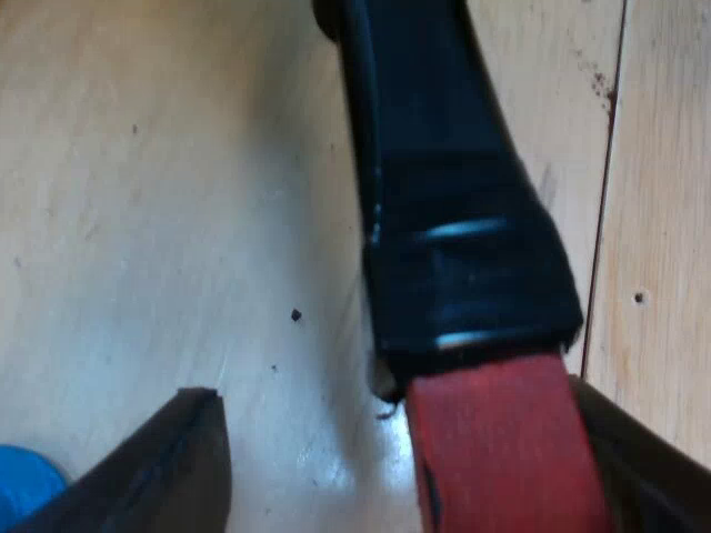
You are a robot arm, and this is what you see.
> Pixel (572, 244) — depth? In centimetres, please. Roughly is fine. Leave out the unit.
25
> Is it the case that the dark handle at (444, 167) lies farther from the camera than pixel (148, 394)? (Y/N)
N
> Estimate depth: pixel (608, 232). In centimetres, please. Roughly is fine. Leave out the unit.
25
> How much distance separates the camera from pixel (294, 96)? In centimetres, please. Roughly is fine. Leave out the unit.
26
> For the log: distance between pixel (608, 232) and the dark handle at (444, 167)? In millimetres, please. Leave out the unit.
176
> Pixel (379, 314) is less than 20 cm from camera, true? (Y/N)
Y
